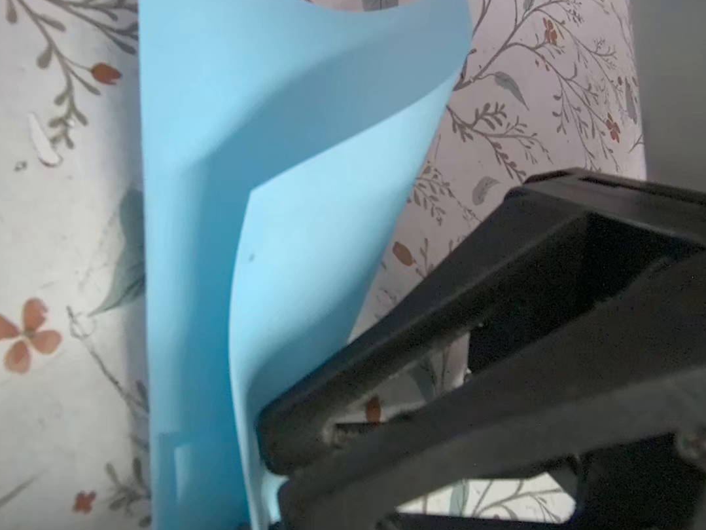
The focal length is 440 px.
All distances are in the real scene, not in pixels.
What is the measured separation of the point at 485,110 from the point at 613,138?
142 millimetres

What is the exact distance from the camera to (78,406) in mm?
75

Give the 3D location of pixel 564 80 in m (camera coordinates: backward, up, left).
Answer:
(-0.279, 0.094, -0.113)

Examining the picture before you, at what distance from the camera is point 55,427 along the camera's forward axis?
0.236ft

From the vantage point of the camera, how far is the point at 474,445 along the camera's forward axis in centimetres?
6.9

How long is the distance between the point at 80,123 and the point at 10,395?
0.054 metres

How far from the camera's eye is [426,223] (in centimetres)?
16.4

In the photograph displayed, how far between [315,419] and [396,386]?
5.2 centimetres

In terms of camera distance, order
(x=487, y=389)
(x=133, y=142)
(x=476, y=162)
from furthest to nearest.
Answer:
(x=476, y=162) > (x=133, y=142) > (x=487, y=389)

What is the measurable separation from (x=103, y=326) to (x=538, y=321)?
92 mm

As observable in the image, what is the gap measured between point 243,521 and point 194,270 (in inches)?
2.10

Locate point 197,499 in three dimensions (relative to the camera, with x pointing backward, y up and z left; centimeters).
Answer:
(-8.5, -4.6, 3.3)

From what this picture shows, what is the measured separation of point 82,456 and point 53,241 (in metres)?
0.040

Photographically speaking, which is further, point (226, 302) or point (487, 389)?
point (226, 302)

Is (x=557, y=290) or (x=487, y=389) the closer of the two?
(x=487, y=389)

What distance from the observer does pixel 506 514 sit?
15.9cm

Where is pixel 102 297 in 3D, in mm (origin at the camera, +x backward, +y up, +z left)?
(-83, -6, 52)

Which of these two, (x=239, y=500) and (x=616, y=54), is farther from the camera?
(x=616, y=54)

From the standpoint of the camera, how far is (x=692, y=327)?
7.0 centimetres

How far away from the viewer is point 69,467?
7.2 centimetres

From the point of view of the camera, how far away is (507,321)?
110 mm

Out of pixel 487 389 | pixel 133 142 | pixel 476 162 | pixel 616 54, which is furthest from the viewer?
pixel 616 54

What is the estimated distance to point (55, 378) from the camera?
0.242 feet
